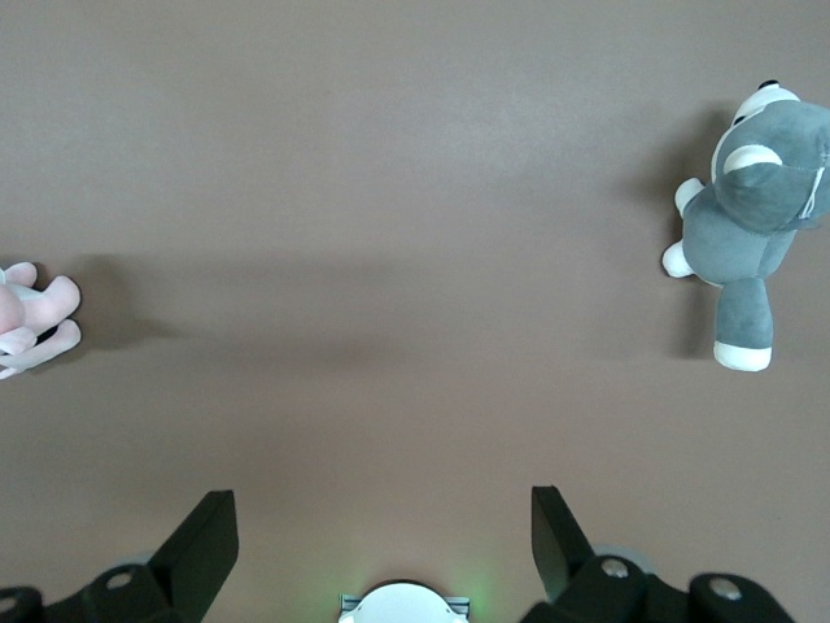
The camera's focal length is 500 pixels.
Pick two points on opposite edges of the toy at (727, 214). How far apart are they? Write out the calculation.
Real size ≈ 11.9 cm
Endpoints: (676, 195), (791, 239)
Size in pixels = √((791 - 676)² + (239 - 195)²) = 123 px
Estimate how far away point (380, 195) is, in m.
0.575
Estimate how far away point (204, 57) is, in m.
0.545
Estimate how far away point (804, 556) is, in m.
0.671
